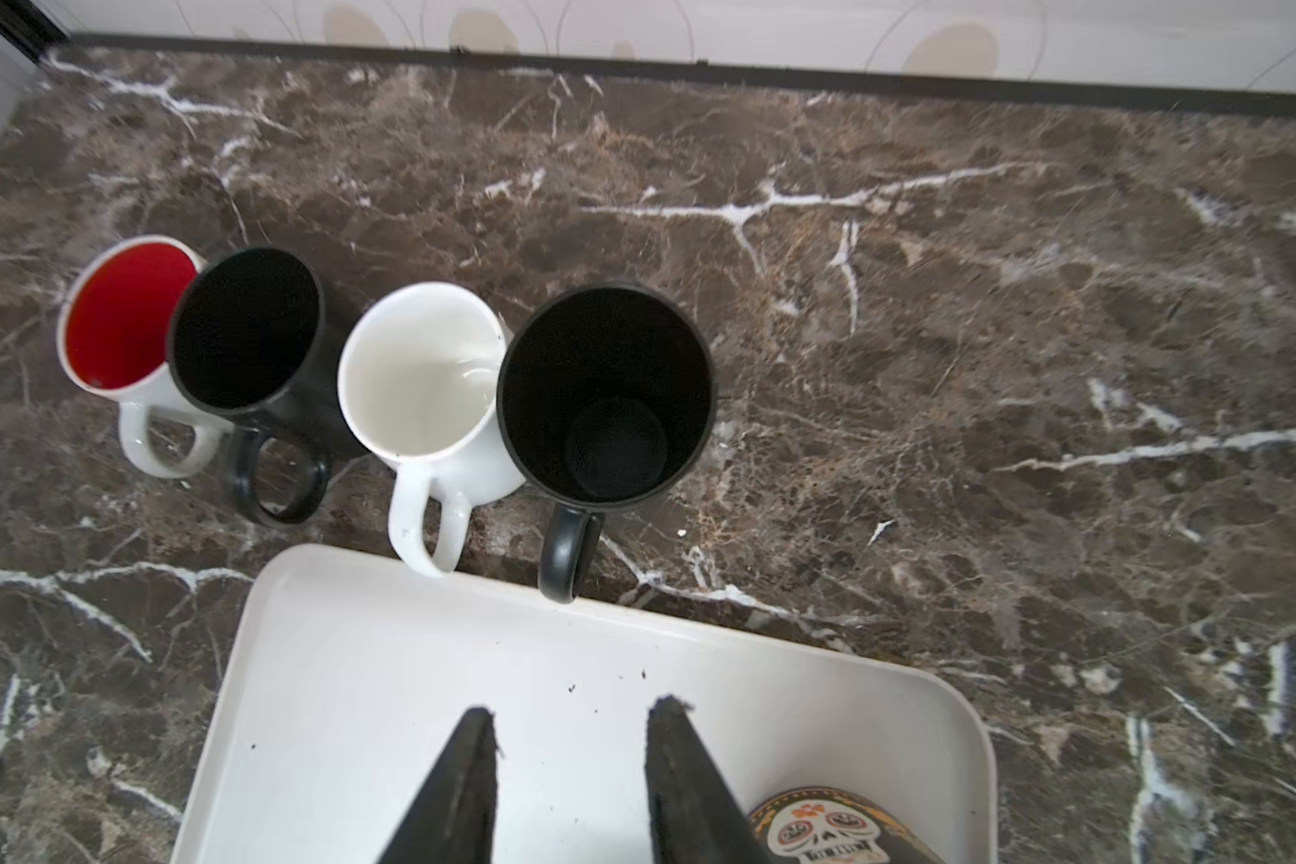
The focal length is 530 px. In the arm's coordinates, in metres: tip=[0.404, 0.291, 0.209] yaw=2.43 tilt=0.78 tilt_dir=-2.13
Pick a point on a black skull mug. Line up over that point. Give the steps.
Black skull mug: at (838, 847)
Spot straight below the gripper: (624, 649)
Error right in the picture: about 0.079 m
Error up in the picture: about -0.060 m
Picture right, in the arm's axes = (cos(yaw), sin(yaw)) = (cos(2.43), sin(2.43)) = (-0.757, 0.653)
Picture up, in the arm's axes = (-sin(yaw), cos(yaw)) = (-0.653, -0.757)
Move = error right * picture right + error up * picture up = 0.079 * (-0.757, 0.653) + (-0.060) * (-0.653, -0.757) = (-0.021, 0.097) m
New position = tip + move = (0.404, 0.291) + (-0.021, 0.097) = (0.383, 0.388) m
Distance to move = sqrt((-0.021)^2 + 0.097^2) = 0.099 m
Lined up before the move (within 0.02 m)? 0.099 >= 0.02, so no
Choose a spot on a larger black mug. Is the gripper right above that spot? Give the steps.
Larger black mug: at (248, 329)
Spot straight below the gripper: (624, 649)
Error right in the picture: about -0.197 m
Error up in the picture: about 0.159 m
Picture right, in the arm's axes = (cos(yaw), sin(yaw)) = (cos(2.43), sin(2.43)) = (-0.757, 0.653)
Picture up, in the arm's axes = (-sin(yaw), cos(yaw)) = (-0.653, -0.757)
Move = error right * picture right + error up * picture up = -0.197 * (-0.757, 0.653) + 0.159 * (-0.653, -0.757) = (0.045, -0.249) m
New position = tip + move = (0.404, 0.291) + (0.045, -0.249) = (0.449, 0.042) m
Distance to move = sqrt(0.045^2 + (-0.249)^2) = 0.253 m
Lined up (within 0.02 m)? 0.253 >= 0.02, so no
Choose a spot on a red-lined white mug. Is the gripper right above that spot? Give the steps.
Red-lined white mug: at (124, 322)
Spot straight below the gripper: (624, 649)
Error right in the picture: about -0.277 m
Error up in the picture: about 0.169 m
Picture right, in the arm's axes = (cos(yaw), sin(yaw)) = (cos(2.43), sin(2.43)) = (-0.757, 0.653)
Picture up, in the arm's axes = (-sin(yaw), cos(yaw)) = (-0.653, -0.757)
Move = error right * picture right + error up * picture up = -0.277 * (-0.757, 0.653) + 0.169 * (-0.653, -0.757) = (0.099, -0.309) m
New position = tip + move = (0.404, 0.291) + (0.099, -0.309) = (0.503, -0.018) m
Distance to move = sqrt(0.099^2 + (-0.309)^2) = 0.324 m
Lined up (within 0.02 m)? 0.324 >= 0.02, so no
